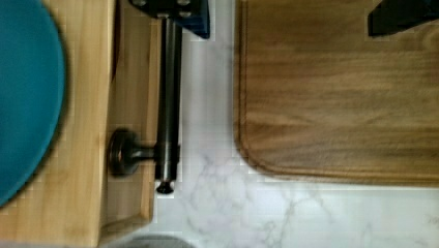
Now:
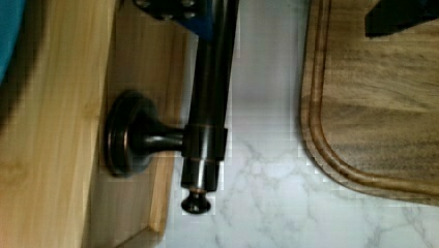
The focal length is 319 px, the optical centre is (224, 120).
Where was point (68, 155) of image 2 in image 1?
[89, 164]
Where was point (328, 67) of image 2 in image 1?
[248, 102]
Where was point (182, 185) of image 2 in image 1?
[156, 179]
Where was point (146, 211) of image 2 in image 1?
[138, 203]
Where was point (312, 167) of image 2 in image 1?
[246, 166]
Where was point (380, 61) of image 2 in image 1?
[279, 96]
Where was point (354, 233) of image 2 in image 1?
[276, 207]
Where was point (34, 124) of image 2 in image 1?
[71, 150]
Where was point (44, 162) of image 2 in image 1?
[77, 169]
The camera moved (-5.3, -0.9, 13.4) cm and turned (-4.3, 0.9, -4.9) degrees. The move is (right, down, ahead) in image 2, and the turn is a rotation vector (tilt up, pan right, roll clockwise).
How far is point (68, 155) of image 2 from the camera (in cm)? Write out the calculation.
Match in image 1: (89, 164)
Lens distortion: small
Without the rotation = (89, 164) rotated by (4.3, -0.9, 4.9) degrees = (82, 128)
Parallax in y = 128 - 155 = -27 px
Pixels from centre = 128 - 120 = 8 px
Depth = (focal length · move down - pixels from centre · move ahead) / parallax = (319 · (-0.9) - 8 · 13.4) / (-27) = (-287.1 - 107.2) / (-27) = -394.3 / (-27) = 14.6 cm
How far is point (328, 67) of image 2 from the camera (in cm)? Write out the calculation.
Match in image 1: (248, 102)
Lens distortion: small
Without the rotation = (248, 102) rotated by (4.3, -0.9, 4.9) degrees = (246, 80)
Parallax in x = 246 - 328 = -82 px
Pixels from centre = 246 - 224 = 22 px
Depth = (focal length · move right - pixels from centre · move ahead) / parallax = (319 · (-5.3) - 22 · 13.4) / (-82) = (-1690.7 - 294.8) / (-82) = -1985.5 / (-82) = 24.2 cm
